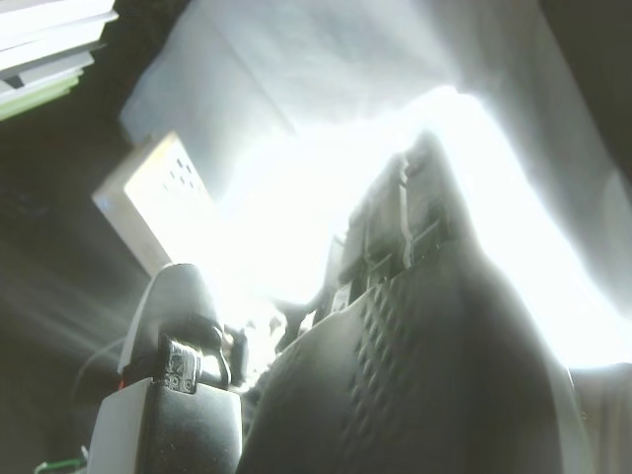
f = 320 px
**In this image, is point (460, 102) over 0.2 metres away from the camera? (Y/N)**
Y

